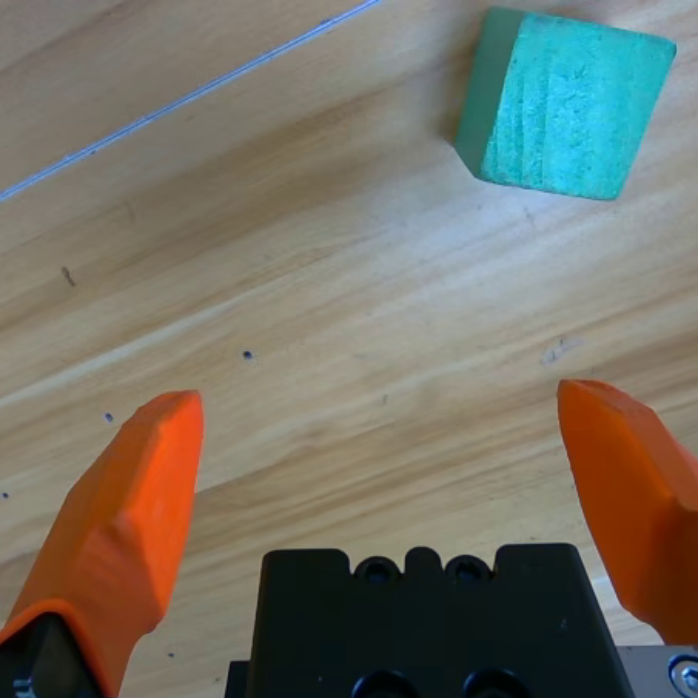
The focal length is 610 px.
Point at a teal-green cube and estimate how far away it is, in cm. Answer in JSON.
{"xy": [563, 96], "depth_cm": 15.1}
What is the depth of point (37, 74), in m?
0.183
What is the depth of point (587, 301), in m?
0.227
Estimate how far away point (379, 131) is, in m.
0.194
